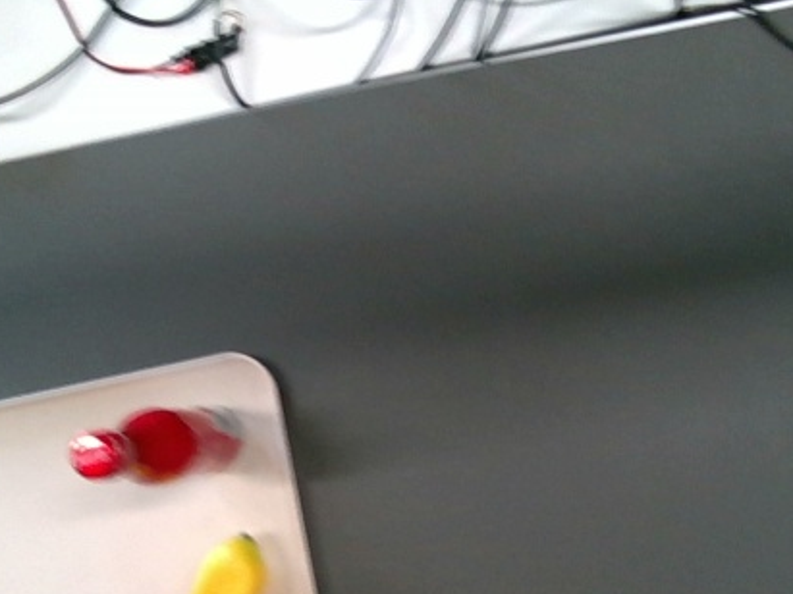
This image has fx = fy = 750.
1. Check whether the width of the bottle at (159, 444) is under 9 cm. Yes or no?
yes
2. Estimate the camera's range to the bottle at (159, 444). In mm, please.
483 mm
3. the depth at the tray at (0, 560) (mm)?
600 mm
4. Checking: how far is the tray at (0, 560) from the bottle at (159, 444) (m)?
0.226 m
